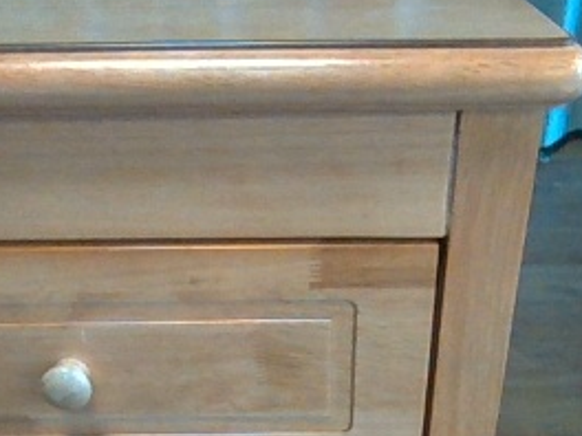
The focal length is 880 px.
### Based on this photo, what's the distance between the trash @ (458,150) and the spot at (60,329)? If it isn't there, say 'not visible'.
not visible

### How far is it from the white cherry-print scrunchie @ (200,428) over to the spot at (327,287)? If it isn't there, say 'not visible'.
not visible

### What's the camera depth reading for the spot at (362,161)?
Depth: 15.6 inches.

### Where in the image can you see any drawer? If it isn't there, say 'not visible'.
(62,360)

